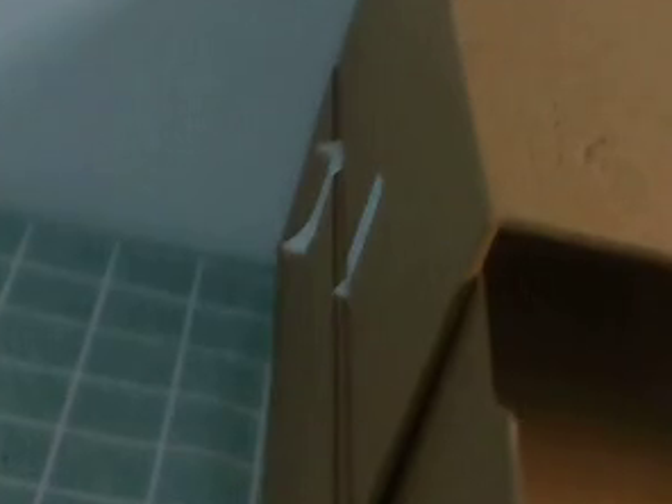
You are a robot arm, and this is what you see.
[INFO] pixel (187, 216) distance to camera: 79.1 centimeters.
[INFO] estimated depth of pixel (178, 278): 81.1 centimeters.
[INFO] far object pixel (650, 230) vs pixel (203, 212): Pixel (203, 212).
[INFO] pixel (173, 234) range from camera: 79.8 centimeters.
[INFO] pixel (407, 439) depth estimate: 42.1 centimeters.
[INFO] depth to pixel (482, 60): 44.4 centimeters.
